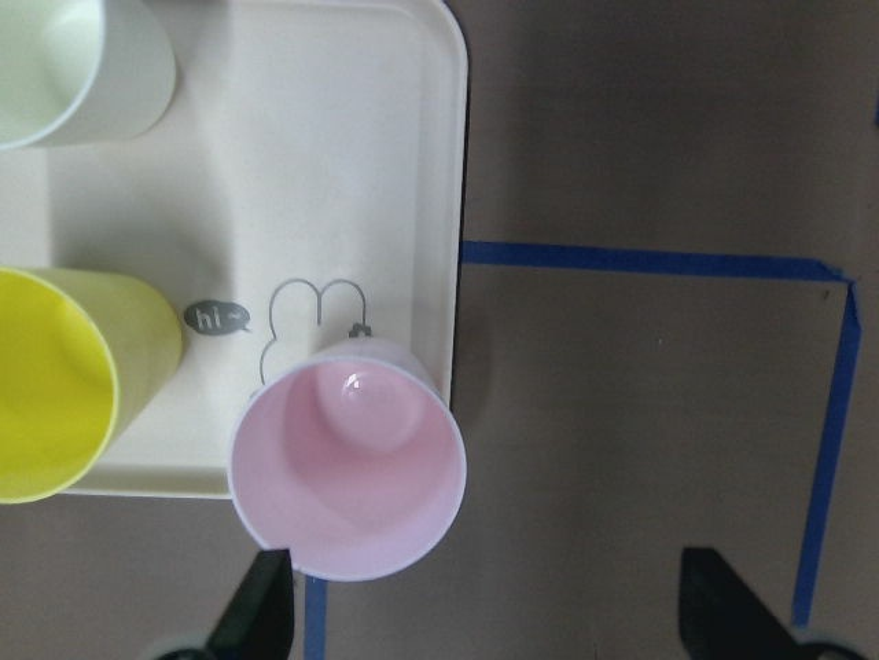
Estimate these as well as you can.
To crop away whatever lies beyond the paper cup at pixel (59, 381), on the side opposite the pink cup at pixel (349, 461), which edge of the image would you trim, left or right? left
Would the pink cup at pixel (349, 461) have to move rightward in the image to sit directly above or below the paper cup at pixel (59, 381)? no
